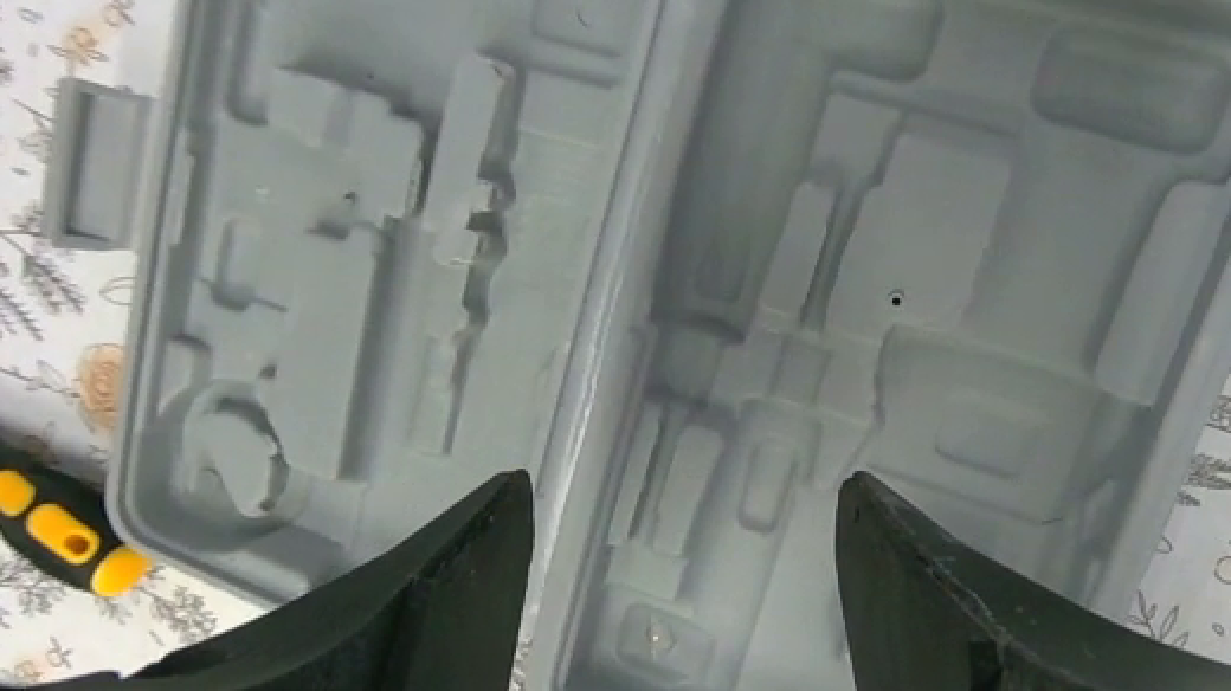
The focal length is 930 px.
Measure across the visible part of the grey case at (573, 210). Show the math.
Real span ≈ 25.9 cm
Edge pixels: (179, 47), (1185, 465)
Apparent span = sqrt((1185 - 179)^2 + (465 - 47)^2) = 1089 px
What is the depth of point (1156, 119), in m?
0.19
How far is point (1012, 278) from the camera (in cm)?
20.5
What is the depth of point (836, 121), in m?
0.21
